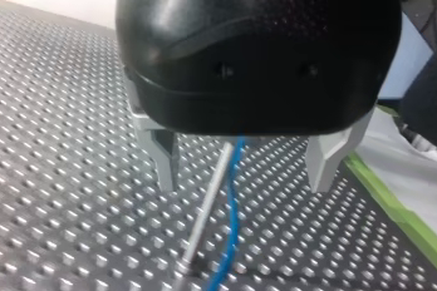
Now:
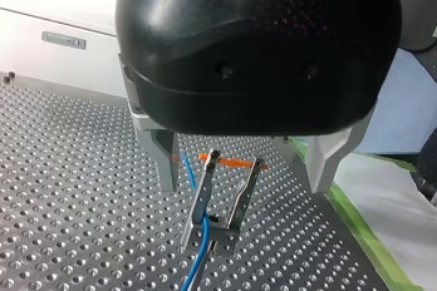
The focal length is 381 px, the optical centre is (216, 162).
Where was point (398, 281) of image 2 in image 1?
[393, 206]
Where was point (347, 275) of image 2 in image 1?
[345, 199]
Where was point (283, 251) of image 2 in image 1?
[283, 176]
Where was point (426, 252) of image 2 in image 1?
[414, 184]
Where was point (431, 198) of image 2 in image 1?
[412, 141]
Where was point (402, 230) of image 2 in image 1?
[391, 164]
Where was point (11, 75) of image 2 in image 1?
out of view
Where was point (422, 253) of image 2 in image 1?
[411, 185]
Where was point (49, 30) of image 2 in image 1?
out of view
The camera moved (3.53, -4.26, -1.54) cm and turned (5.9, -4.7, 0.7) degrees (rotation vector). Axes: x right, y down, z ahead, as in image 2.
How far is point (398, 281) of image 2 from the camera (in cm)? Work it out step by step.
In image 1: (393, 206)
Lens distortion: small
Without the rotation = (393, 206) rotated by (-5.9, 4.7, -0.7) degrees = (437, 247)
Shift in x = 437 − 398 = 39 px
Pixels from centre = 437 − 216 = 221 px
Depth = (focal length × move right − pixels from centre × move ahead) / shift = (381 × 3.53 − 221 × (-1.54)) / 39 = (1344.93 − (-340.34)) / 39 = 1685.27 / 39 = 43.2 cm
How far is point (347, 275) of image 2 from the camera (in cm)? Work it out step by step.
In image 1: (345, 199)
Lens distortion: small
Without the rotation = (345, 199) rotated by (-5.9, 4.7, -0.7) degrees = (384, 239)
Shift in x = 384 − 347 = 37 px
Pixels from centre = 384 − 216 = 168 px
Depth = (focal length × move right − pixels from centre × move ahead) / shift = (381 × 3.53 − 168 × (-1.54)) / 37 = (1344.93 − (-258.72)) / 37 = 1603.65 / 37 = 43.3 cm
